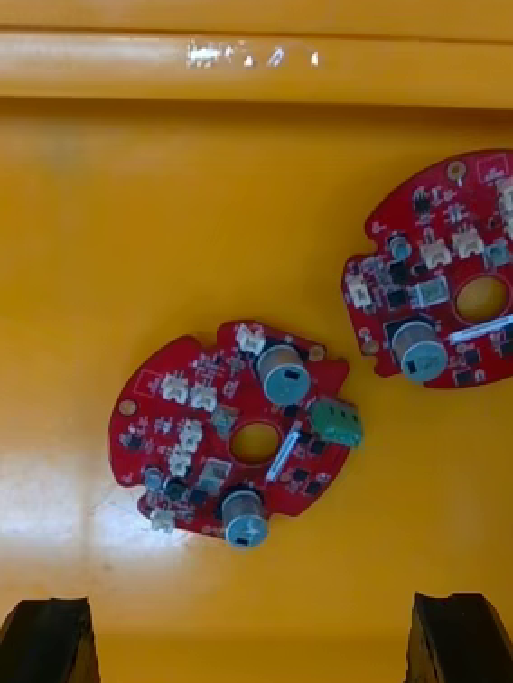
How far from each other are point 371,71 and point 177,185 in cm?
9.1

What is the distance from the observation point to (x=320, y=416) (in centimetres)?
26.0

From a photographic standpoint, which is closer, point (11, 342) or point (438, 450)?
point (11, 342)

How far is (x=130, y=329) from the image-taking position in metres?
0.26

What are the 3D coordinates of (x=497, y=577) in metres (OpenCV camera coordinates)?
(0.102, 0.099, 0.307)

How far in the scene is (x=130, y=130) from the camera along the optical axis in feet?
0.75

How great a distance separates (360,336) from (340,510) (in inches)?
3.13

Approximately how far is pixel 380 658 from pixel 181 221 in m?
0.21

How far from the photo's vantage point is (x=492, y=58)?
16.2cm

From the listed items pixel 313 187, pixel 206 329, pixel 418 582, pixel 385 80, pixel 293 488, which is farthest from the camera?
pixel 418 582

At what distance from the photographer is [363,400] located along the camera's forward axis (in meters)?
0.27

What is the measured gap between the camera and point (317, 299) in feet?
0.83

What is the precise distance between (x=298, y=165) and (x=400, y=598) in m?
0.19

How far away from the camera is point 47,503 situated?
288mm

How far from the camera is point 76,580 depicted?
0.995 feet

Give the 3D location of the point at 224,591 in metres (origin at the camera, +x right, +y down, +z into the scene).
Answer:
(-0.013, 0.104, 0.307)

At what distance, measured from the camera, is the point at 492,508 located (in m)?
0.29

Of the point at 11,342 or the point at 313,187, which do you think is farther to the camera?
the point at 11,342

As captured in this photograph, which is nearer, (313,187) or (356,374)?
(313,187)

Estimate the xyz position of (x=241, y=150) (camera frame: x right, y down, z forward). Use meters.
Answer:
(-0.005, -0.063, 0.231)

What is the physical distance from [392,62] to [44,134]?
12.1cm

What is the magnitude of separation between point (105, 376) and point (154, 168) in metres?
0.08

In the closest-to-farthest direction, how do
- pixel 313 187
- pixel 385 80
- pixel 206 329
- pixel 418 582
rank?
pixel 385 80 → pixel 313 187 → pixel 206 329 → pixel 418 582
